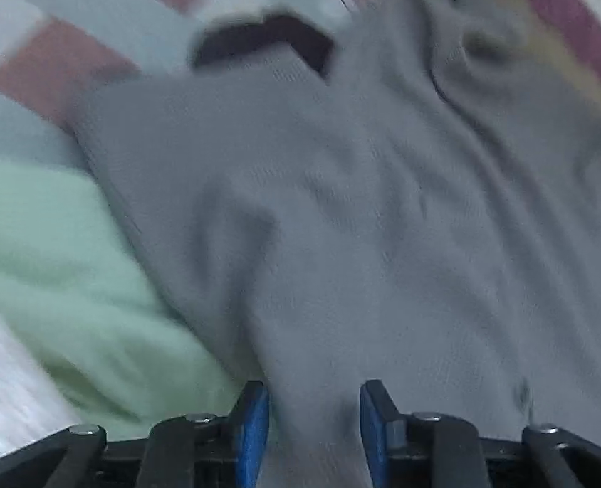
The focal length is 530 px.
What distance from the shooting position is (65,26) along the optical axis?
30.3 cm

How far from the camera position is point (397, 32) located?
1.487 ft

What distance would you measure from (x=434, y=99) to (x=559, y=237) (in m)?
0.174

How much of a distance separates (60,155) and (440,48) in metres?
0.349

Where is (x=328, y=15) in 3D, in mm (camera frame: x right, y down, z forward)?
(24, -203, 442)

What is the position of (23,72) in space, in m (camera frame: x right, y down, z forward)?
(-0.165, -0.105, 0.276)

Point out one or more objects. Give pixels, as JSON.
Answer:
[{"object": "light green blanket", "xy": [45, 257]}, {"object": "gray shirt", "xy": [409, 228]}]

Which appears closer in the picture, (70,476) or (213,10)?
(70,476)

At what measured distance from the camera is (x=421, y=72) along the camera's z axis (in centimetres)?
44.8

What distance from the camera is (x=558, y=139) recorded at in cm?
53.3

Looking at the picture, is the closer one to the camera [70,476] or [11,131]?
[70,476]

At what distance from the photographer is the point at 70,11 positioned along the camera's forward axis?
12.21 inches

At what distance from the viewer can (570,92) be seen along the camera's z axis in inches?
20.30

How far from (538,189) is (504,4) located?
7.55 inches

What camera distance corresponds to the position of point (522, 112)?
517 mm

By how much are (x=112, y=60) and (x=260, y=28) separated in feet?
0.416

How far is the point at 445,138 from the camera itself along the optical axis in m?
0.434

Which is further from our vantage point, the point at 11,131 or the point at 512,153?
the point at 512,153
